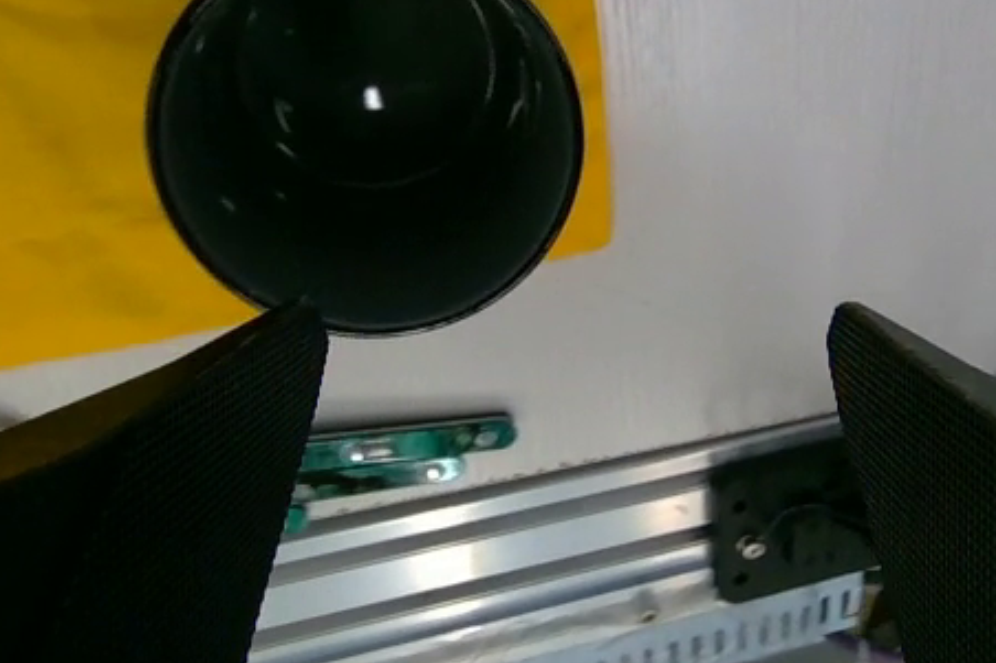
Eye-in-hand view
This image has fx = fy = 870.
**Question:** In image terms, is the needed movement of the glossy dark handled mug near [366, 122] to the left or to the right to align it with the gripper?
**Answer:** right

**Question:** Does a 20 centimeters forward stroke of the gripper carry the fingertips past the glossy dark handled mug near [366, 122]? Yes or no?
**Answer:** yes

